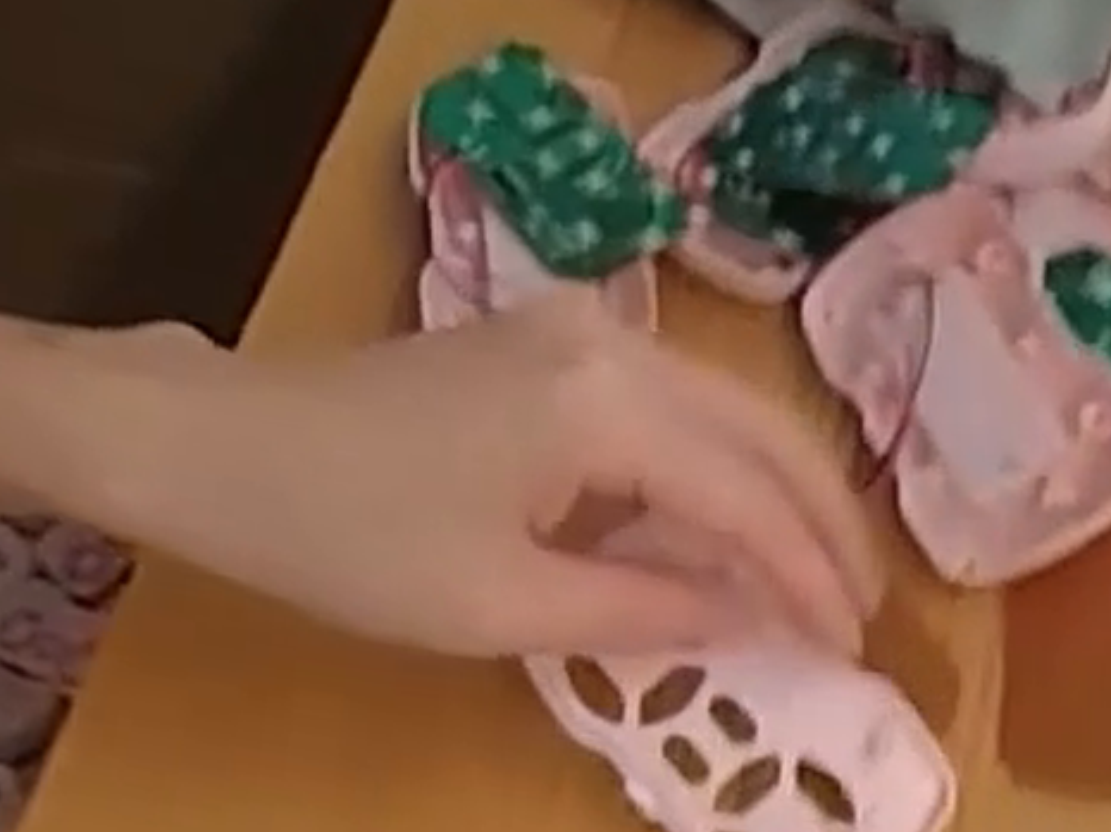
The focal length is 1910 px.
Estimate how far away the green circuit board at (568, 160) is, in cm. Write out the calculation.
Edges: (456, 68), (650, 254)
Physical size ~ 6.6 cm
Apparent size = sqrt((650 - 456)**2 + (254 - 68)**2) = 269 px
Distance from the camera = focal length * physical size / apparent size = 1910 * 6.6 / 269 = 46.9 cm
